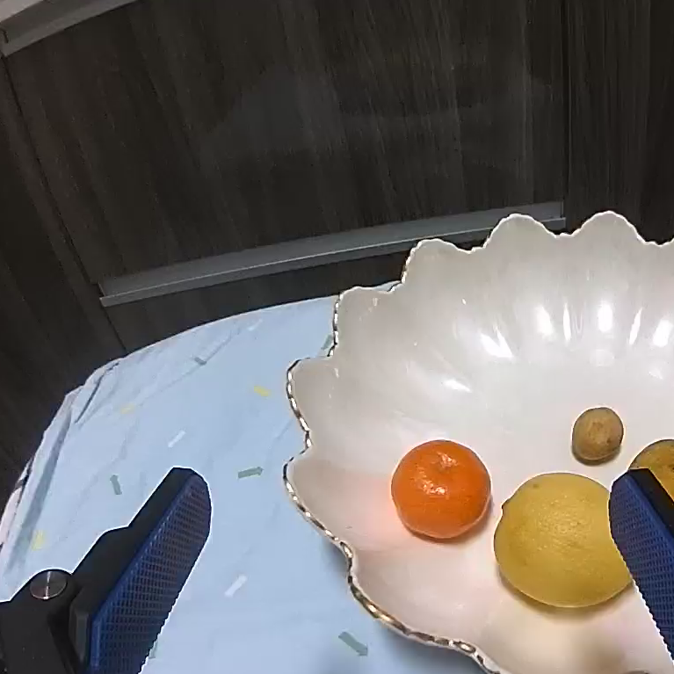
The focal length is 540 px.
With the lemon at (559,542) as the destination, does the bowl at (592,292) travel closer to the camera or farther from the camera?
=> Closer
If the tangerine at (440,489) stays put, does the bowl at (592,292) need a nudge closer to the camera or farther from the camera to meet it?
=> Closer
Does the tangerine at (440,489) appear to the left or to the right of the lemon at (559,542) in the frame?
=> Left
